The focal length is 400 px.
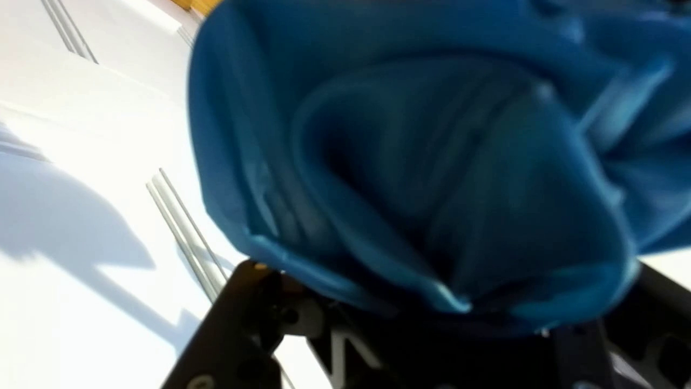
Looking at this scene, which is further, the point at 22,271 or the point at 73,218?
the point at 73,218

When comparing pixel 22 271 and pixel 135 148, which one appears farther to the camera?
pixel 135 148

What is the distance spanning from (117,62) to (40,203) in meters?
0.34

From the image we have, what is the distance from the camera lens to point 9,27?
0.41 m

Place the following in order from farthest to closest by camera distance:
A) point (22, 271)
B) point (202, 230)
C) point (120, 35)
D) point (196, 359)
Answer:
point (120, 35), point (202, 230), point (22, 271), point (196, 359)

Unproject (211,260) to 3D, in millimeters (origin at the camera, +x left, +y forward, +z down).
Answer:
(115, 332, 53)

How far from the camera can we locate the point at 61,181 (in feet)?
0.98

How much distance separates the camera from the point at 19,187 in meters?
0.27

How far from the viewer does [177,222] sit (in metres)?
0.35

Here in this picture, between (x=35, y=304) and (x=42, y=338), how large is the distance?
0.073 ft

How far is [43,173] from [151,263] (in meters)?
0.10

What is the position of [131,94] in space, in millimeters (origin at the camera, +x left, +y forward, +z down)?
(267, 489, -126)

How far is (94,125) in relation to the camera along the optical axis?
14.75 inches

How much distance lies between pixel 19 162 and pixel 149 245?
10.3 centimetres

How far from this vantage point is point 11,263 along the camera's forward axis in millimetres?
220

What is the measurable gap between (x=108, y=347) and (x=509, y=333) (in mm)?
224

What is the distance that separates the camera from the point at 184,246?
1.112ft

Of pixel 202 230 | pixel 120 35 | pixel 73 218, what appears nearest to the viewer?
pixel 73 218

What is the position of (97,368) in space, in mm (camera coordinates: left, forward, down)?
(133, 210, 91)

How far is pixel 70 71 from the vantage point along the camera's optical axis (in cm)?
42.6

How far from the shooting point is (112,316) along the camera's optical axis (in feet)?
0.79

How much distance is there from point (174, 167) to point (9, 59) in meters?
0.17

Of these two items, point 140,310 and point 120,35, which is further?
point 120,35
